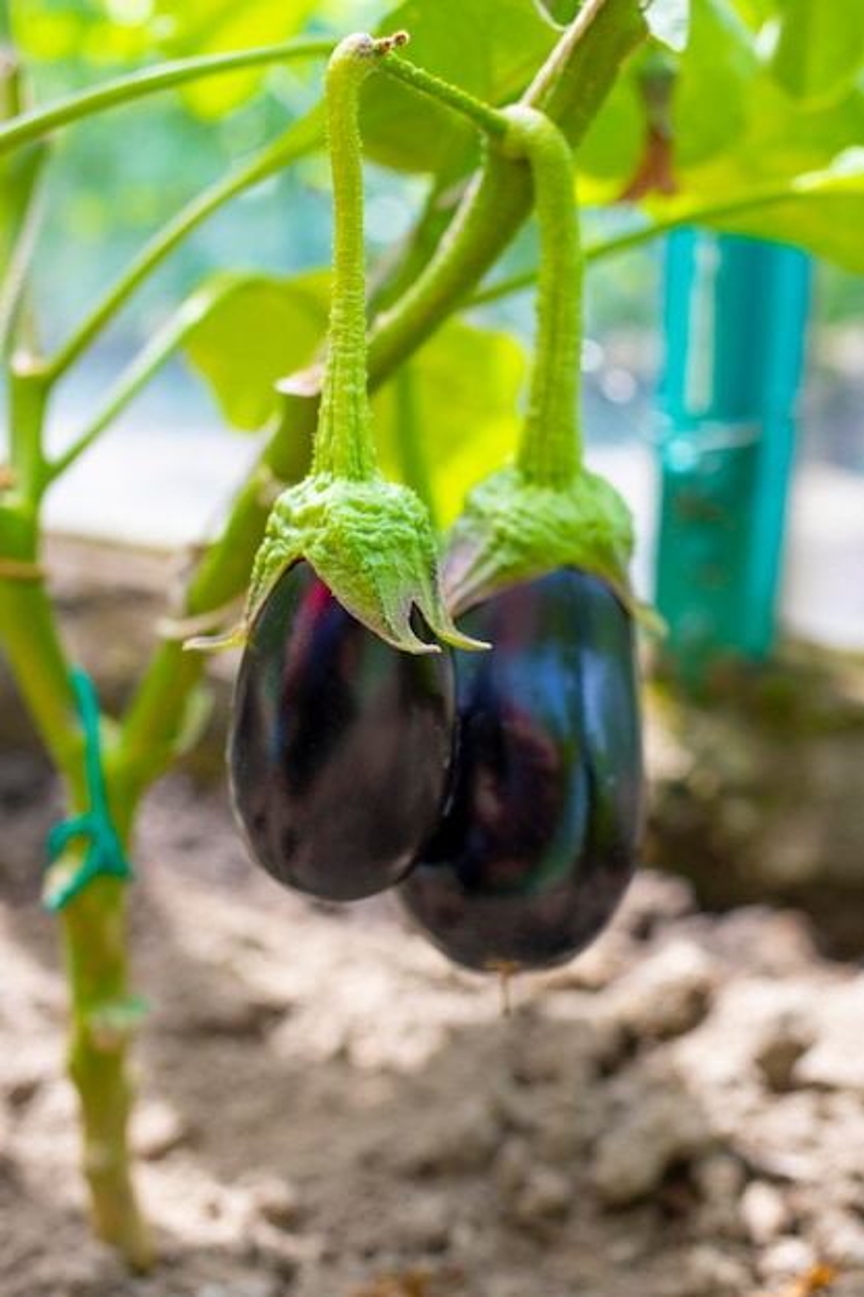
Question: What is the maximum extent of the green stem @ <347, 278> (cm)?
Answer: 8.8

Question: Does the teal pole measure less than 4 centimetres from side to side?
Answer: no

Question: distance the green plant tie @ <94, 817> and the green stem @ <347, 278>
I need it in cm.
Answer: 22.4

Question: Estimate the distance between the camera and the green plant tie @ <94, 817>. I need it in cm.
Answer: 62.2

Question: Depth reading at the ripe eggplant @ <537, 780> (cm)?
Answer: 52.0

